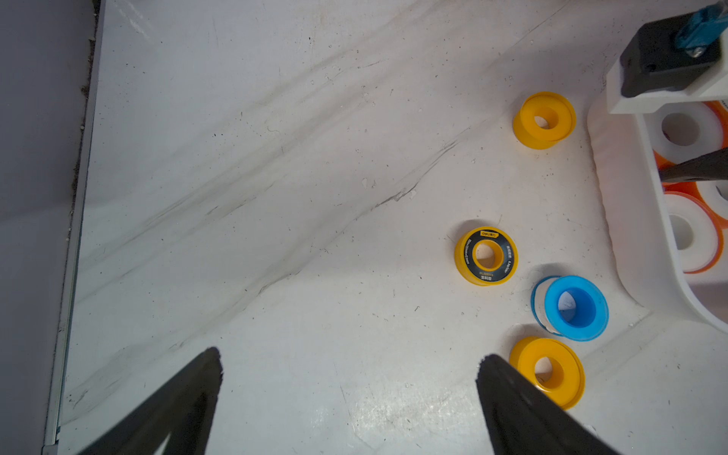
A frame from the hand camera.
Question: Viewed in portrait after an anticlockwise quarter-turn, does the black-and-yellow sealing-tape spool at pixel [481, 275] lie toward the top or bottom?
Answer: Top

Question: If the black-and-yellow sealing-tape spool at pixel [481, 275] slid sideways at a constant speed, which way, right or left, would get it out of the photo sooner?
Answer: Right

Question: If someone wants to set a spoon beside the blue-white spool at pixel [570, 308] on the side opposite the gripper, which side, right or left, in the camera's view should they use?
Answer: Right

